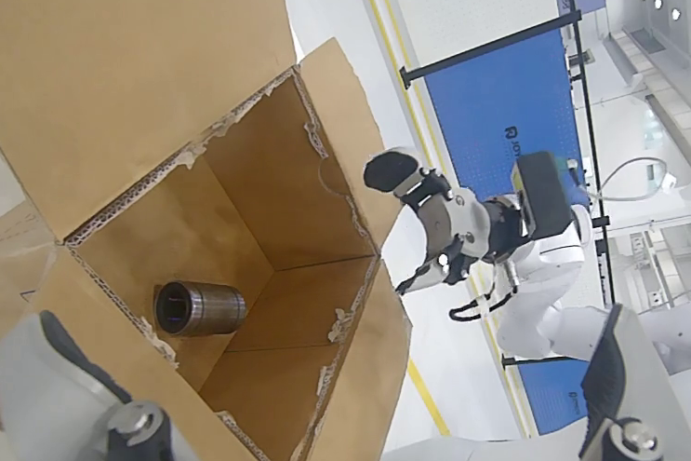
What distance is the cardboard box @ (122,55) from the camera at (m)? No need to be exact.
around 0.22 m
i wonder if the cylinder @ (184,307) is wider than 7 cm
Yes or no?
no
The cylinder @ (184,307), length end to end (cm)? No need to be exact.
around 8 cm
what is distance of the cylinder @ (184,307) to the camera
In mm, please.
around 415 mm
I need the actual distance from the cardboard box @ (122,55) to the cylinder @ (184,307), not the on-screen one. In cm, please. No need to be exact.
around 25 cm
